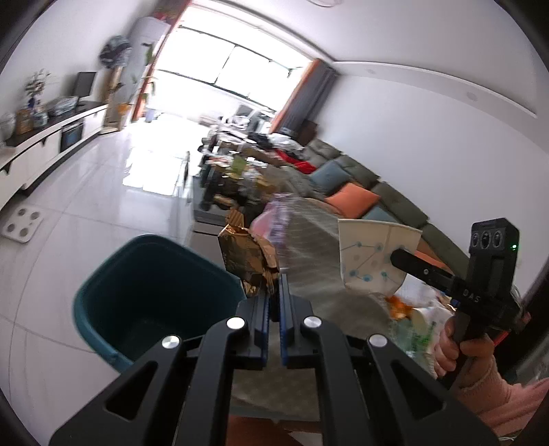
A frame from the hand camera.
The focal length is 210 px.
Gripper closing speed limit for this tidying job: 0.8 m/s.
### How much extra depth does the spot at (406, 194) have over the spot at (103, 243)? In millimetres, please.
1028

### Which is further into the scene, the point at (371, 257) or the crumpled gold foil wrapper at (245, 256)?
point at (371, 257)

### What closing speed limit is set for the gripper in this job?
The gripper's closing speed limit is 0.8 m/s.

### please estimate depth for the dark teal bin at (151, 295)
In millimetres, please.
282

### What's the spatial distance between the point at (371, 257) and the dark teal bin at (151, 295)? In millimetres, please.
321

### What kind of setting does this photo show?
a bright indoor living room

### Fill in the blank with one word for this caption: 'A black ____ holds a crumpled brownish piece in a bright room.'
gripper

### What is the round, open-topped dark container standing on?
the tiled floor

